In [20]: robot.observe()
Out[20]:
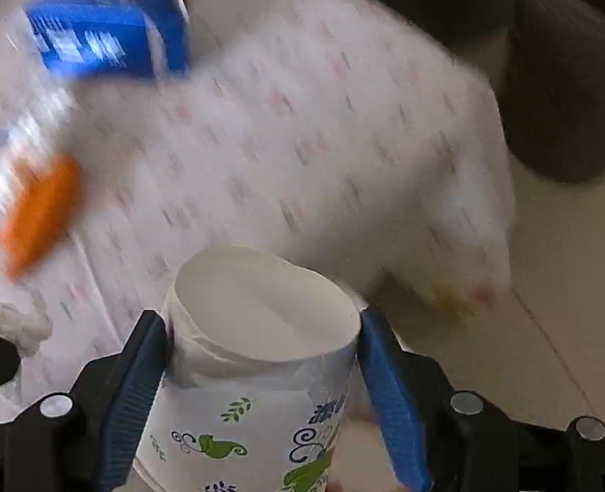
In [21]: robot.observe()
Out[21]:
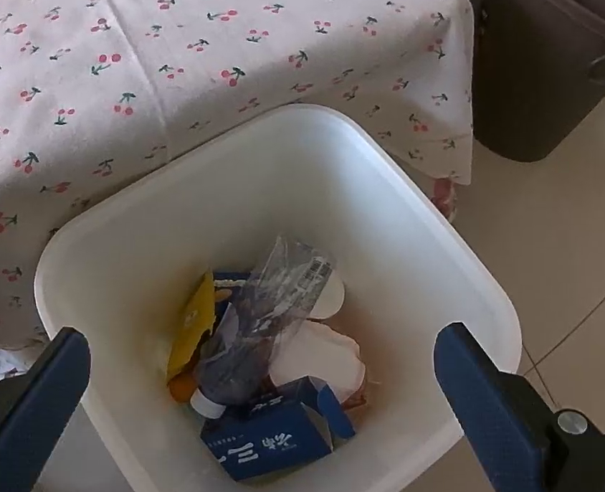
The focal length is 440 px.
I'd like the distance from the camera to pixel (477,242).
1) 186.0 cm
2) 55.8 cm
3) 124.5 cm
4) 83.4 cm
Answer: 2
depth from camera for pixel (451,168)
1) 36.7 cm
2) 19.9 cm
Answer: 1
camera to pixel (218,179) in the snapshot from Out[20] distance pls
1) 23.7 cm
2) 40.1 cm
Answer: 1
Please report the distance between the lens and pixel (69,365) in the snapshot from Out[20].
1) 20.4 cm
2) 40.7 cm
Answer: 1
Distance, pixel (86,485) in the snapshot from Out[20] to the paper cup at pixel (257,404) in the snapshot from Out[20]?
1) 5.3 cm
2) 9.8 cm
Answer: 1
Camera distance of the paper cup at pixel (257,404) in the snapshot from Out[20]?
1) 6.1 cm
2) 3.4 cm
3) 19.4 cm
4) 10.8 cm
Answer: 4
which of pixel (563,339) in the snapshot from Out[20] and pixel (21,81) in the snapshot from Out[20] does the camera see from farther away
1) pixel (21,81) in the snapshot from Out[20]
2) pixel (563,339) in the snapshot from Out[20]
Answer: 2
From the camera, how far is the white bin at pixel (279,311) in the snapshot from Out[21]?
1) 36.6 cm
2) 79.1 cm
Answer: 1
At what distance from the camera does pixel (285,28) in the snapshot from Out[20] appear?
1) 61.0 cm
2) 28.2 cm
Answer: 2
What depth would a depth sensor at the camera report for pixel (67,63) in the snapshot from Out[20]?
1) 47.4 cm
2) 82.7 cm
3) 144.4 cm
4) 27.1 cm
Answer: 4
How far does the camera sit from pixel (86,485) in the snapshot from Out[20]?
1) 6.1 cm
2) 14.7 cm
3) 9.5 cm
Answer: 1
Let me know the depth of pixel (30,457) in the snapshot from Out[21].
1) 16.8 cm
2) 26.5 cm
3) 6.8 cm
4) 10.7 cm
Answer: 3
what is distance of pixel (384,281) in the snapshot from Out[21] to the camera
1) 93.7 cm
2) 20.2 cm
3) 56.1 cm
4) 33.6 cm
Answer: 4
